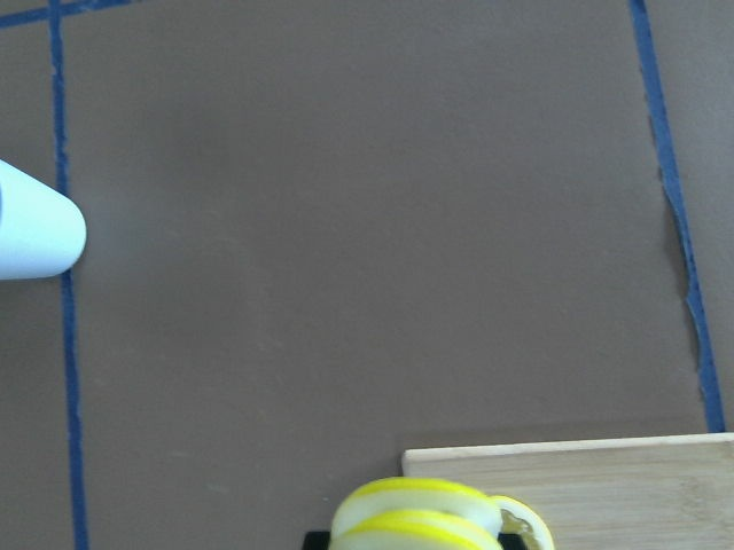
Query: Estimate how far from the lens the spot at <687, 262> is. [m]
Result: 0.319 m
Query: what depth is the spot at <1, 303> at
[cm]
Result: 36.7 cm
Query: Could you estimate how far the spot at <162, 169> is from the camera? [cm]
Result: 36.4 cm
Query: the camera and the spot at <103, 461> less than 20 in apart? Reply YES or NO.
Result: YES
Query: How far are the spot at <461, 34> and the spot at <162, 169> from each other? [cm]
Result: 22.0 cm
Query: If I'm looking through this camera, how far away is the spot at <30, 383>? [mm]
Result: 359 mm
